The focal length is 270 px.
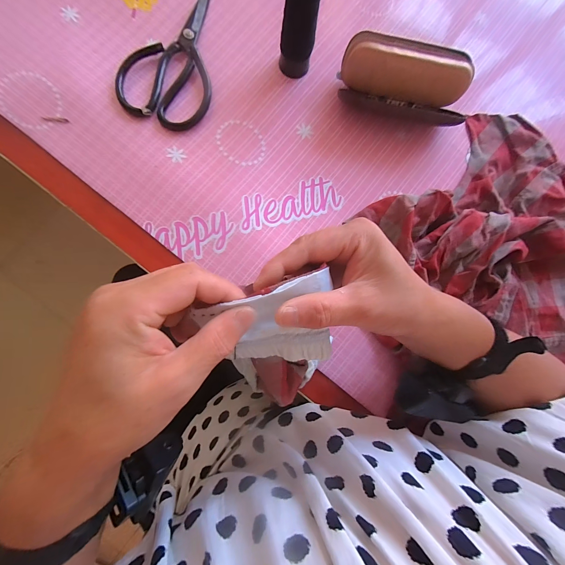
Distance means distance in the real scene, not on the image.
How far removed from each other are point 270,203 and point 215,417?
299 millimetres

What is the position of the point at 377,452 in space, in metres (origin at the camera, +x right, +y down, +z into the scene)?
(0.081, 0.144, 0.232)

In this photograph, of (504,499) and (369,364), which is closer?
(504,499)

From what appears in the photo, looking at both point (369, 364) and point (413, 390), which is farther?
point (369, 364)

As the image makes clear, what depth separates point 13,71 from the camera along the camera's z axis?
12.75 inches

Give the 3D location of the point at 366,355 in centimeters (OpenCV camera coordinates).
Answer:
(10.1, 8.9, 33.0)

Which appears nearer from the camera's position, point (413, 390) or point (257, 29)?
point (413, 390)

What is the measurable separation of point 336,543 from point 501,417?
18.9 centimetres

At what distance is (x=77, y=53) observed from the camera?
333 mm

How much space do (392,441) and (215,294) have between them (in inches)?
8.56

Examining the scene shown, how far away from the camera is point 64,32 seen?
33.7cm

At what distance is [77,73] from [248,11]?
8.97 inches

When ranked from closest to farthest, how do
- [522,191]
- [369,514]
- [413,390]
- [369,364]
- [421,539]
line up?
[421,539]
[369,514]
[413,390]
[369,364]
[522,191]

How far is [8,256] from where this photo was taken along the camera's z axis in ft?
3.34

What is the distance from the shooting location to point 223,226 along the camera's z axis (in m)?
0.33

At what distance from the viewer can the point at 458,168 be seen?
14.43 inches

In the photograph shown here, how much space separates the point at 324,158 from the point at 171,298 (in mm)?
290

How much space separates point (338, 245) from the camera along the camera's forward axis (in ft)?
0.57

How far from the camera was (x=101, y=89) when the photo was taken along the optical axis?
328mm

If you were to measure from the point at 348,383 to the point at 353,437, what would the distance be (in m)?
0.08

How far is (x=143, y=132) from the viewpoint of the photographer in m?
0.33

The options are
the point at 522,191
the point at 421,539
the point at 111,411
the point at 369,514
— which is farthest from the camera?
the point at 522,191

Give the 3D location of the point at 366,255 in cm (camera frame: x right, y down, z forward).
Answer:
(5.3, -1.7, 17.2)
